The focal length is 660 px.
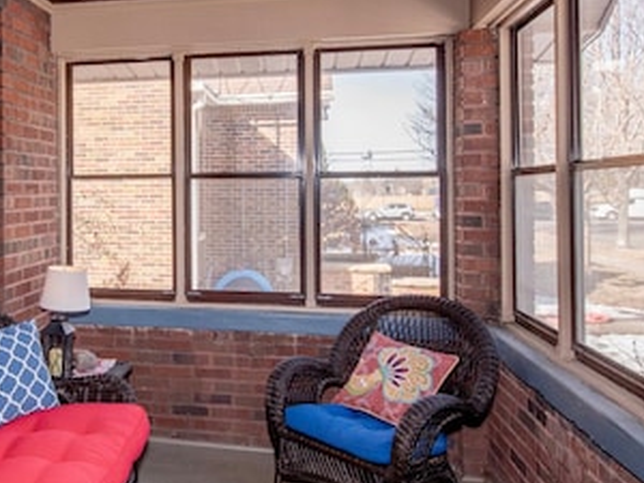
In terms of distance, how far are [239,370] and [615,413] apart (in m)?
2.08

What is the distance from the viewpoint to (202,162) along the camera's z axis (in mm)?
4001

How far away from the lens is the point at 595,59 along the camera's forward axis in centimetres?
264

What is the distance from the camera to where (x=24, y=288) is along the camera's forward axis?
3437 millimetres

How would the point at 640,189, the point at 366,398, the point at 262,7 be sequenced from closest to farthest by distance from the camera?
1. the point at 640,189
2. the point at 366,398
3. the point at 262,7

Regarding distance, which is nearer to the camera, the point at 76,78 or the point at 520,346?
the point at 520,346

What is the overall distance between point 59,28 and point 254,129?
1373mm

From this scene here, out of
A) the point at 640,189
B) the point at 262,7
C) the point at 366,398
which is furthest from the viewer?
the point at 262,7

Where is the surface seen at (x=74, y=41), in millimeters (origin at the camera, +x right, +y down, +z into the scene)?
(-1530, -1235, 3786)

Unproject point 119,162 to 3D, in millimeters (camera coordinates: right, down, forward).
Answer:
(-1299, -508, 4016)

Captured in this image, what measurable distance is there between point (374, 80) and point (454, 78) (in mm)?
439

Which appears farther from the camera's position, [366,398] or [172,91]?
[172,91]

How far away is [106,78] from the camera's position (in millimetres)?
3998

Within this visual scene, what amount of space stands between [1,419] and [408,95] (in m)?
2.77

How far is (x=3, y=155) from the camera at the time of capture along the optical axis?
3.20 meters

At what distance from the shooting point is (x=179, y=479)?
3.40 m

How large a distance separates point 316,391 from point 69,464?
54.0 inches

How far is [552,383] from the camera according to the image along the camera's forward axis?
273cm

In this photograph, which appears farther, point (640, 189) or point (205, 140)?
point (205, 140)

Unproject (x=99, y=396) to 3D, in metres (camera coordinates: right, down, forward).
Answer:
(-1.00, 0.69, 2.88)

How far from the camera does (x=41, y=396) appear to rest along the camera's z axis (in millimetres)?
2652

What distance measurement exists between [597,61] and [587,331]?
103cm

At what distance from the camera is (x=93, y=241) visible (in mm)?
4054
